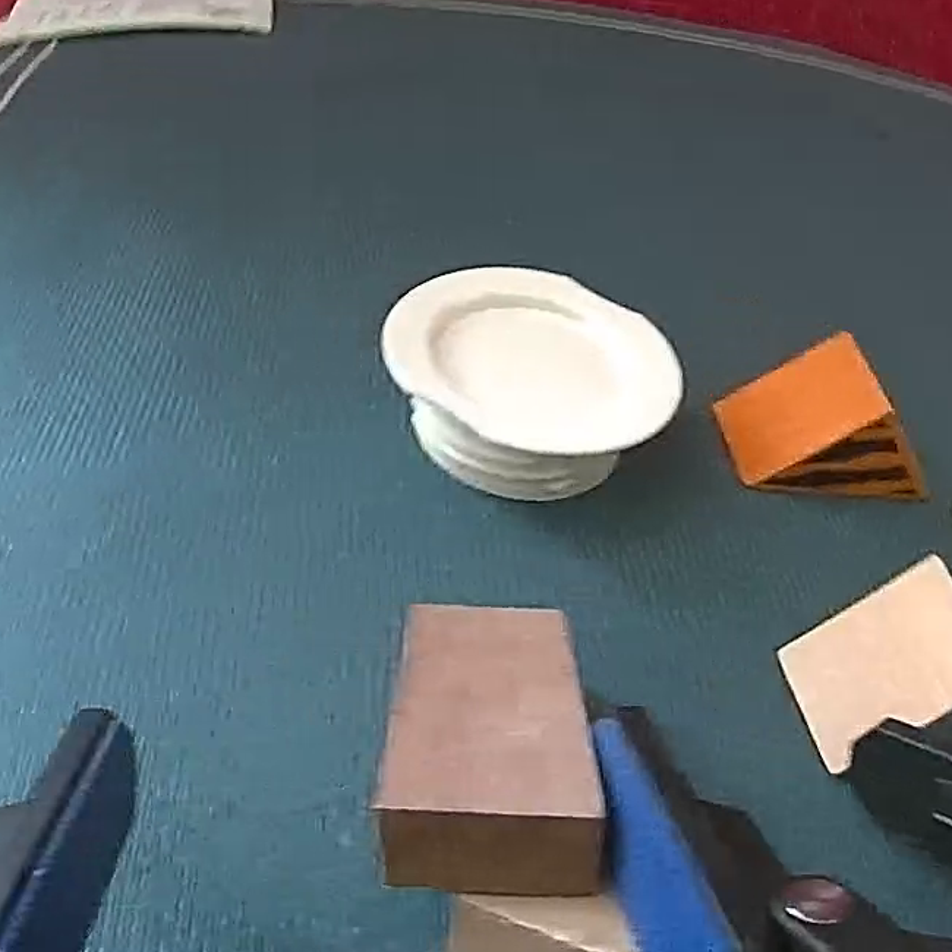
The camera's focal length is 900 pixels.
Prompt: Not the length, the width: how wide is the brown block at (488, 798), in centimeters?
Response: Roughly 3 centimeters

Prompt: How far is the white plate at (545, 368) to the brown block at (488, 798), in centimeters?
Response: Roughly 11 centimeters

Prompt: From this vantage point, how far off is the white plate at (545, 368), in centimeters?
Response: Roughly 19 centimeters

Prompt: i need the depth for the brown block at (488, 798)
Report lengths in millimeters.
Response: Roughly 102 millimeters

